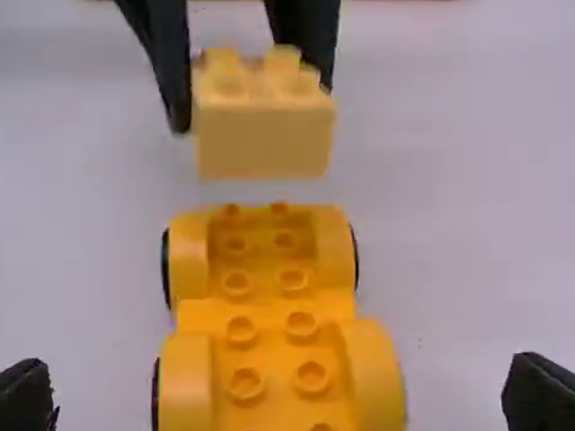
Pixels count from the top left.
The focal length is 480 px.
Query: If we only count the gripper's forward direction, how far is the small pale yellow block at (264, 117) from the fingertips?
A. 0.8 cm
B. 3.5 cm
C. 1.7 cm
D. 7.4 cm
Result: B.
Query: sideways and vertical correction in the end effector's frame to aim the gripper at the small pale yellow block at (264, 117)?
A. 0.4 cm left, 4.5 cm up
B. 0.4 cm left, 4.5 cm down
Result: A.
